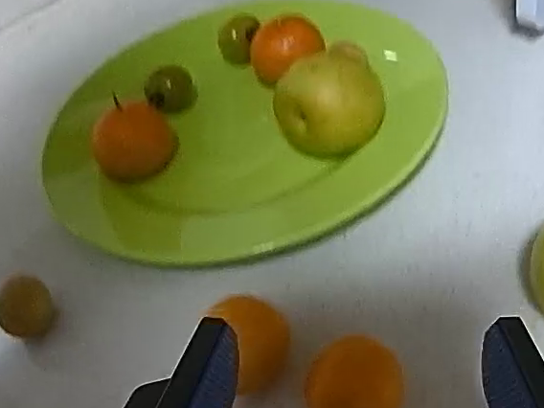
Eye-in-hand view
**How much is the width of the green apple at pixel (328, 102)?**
2.0 inches

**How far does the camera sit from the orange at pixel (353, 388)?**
6.8 inches

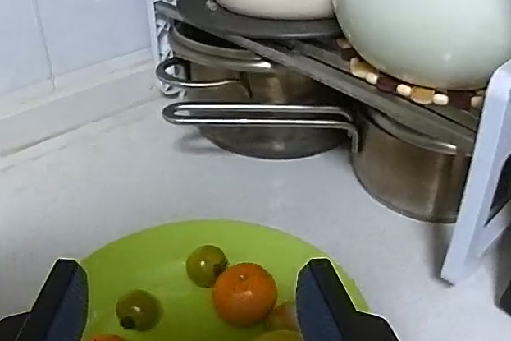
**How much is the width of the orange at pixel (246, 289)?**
1.6 inches

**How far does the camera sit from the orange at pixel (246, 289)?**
12.0 inches

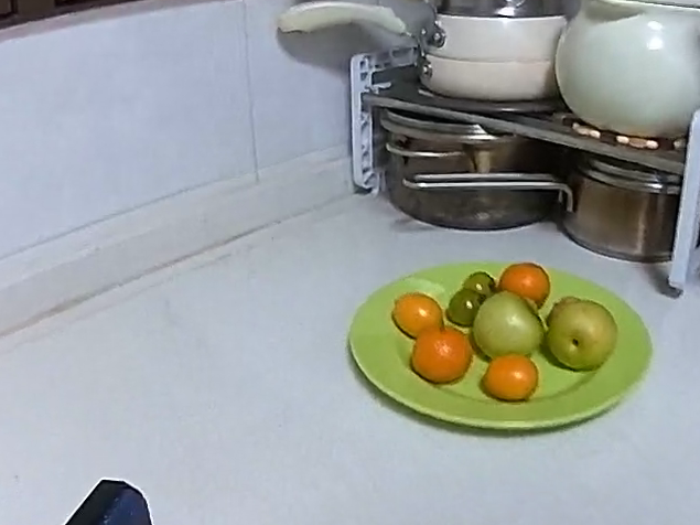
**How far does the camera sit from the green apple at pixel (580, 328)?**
18.1 inches

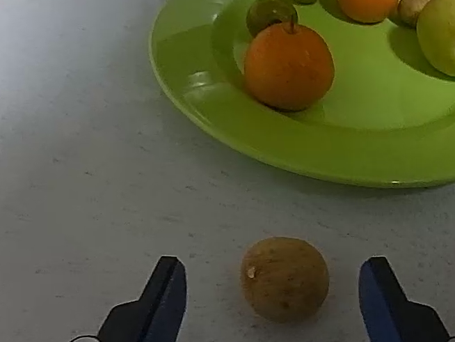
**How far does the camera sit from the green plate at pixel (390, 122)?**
7.8 inches

